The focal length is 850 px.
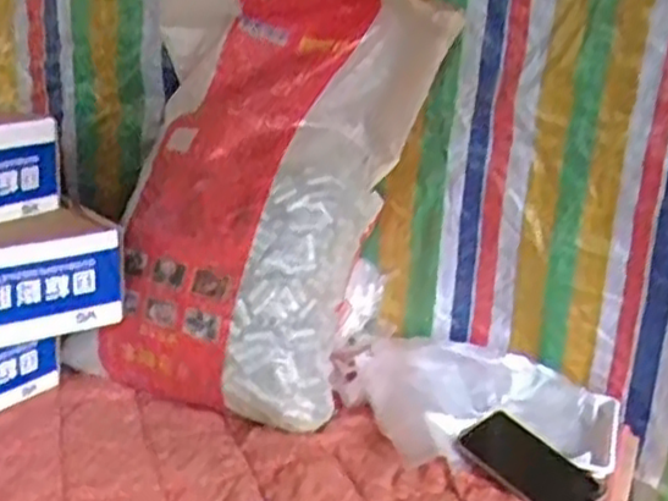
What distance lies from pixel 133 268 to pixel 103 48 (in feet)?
1.025

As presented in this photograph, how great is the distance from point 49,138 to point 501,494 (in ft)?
1.959

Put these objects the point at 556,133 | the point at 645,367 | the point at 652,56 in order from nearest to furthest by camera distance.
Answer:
the point at 652,56 → the point at 556,133 → the point at 645,367

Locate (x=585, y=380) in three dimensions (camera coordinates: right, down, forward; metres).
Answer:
(0.314, 0.162, 1.062)

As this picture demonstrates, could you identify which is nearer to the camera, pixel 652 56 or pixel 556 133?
pixel 652 56

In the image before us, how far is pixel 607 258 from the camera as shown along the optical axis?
37.02 inches

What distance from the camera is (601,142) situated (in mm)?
824

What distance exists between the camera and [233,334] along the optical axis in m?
0.905

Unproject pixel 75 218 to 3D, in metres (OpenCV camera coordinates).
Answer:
(-0.288, -0.036, 0.952)

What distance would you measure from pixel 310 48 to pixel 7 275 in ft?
1.271

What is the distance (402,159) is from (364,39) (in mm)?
162

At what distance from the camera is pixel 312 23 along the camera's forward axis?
904mm

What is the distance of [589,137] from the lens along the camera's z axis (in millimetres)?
823

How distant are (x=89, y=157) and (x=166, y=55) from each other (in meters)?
0.206

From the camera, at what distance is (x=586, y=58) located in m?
0.792

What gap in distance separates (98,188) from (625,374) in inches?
28.16

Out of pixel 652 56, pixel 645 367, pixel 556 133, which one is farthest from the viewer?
pixel 645 367

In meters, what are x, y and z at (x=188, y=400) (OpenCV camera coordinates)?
(-0.163, 0.168, 0.959)

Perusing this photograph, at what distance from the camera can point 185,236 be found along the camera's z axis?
895 millimetres

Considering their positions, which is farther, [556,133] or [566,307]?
[566,307]

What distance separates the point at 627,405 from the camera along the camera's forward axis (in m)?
1.020

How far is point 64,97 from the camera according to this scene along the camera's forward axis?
1.125m
